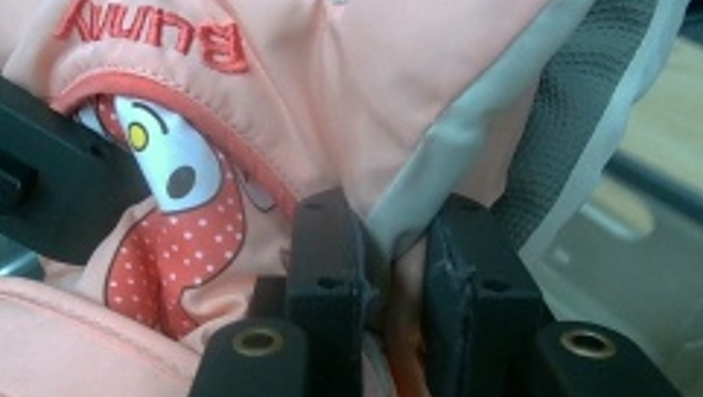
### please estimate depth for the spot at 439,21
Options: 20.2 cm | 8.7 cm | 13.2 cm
8.7 cm

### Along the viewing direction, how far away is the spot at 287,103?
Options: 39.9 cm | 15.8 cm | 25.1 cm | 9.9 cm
9.9 cm

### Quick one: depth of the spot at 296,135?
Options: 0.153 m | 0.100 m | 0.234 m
0.100 m

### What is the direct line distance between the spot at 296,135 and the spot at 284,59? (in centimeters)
1.2 cm

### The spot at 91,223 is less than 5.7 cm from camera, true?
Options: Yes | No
No

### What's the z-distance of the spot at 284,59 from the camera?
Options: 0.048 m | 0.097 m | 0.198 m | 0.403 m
0.097 m

